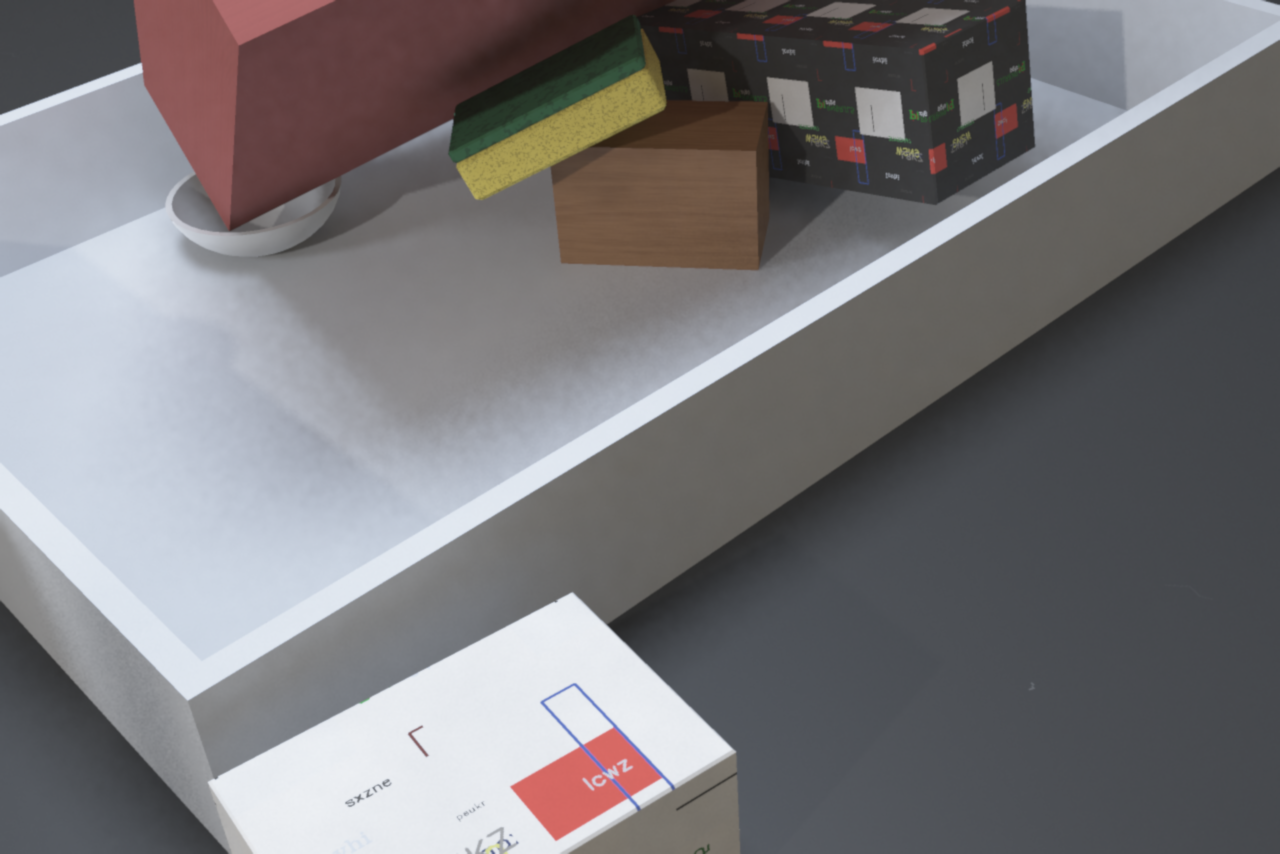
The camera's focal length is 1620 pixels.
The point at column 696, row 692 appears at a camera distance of 0.540 m.
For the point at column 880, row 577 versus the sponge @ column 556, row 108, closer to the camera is the point at column 880, row 577.
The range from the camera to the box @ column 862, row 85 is 0.703 m.
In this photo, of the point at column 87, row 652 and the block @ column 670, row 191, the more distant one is the block @ column 670, row 191.
